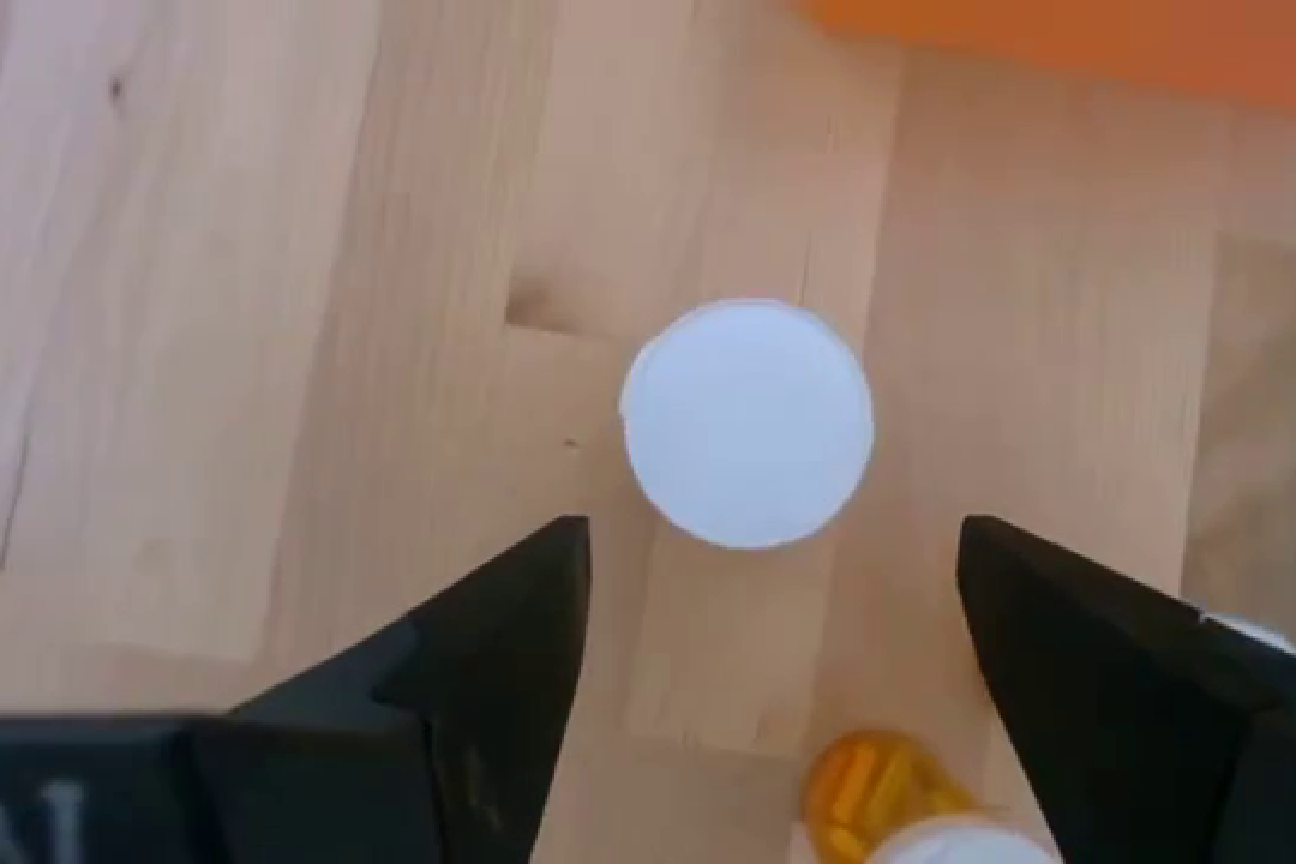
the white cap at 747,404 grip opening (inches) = 1.6
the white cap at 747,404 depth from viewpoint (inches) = 5.0
